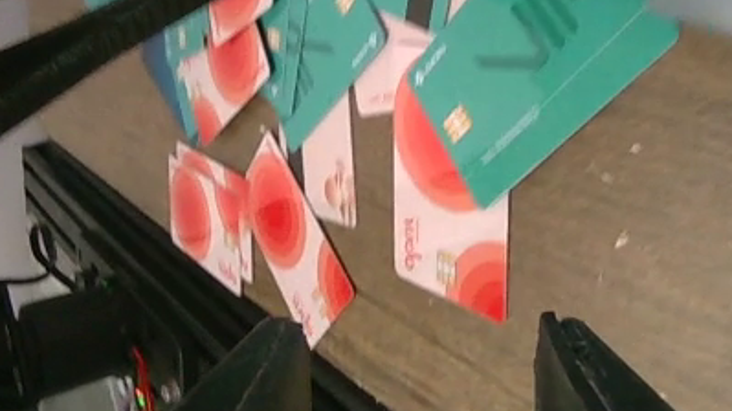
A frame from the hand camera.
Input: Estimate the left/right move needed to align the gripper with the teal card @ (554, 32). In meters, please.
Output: right: 0.037 metres
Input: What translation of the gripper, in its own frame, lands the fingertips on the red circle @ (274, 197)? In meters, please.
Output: left: 0.067 metres, down: 0.108 metres, forward: 0.207 metres
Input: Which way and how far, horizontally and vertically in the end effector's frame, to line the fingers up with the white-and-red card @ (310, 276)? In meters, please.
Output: left: 0.047 metres, down: 0.129 metres
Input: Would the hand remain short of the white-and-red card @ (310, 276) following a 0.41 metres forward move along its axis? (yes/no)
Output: no
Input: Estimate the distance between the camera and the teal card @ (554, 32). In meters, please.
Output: 0.198 metres
